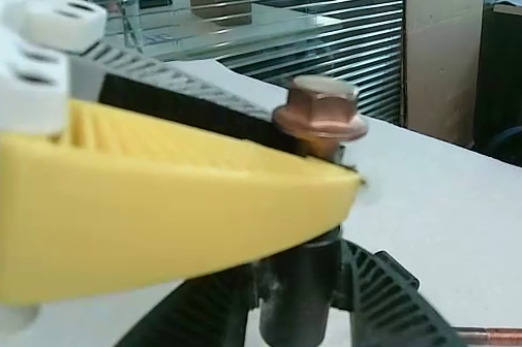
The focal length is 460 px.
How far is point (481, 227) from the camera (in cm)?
37.0
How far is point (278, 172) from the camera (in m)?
0.076
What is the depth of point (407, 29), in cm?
112.0
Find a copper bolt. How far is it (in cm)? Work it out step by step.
Position in the image: (320, 116)
Edge pixels: (292, 84), (353, 139)
Apparent size = √((353 - 292)² + (139 - 84)²) = 82 px
True size ≈ 1.7 cm
Distance from the camera = focal length × true size / apparent size = 460 × 1.7 / 82 = 9.5 cm
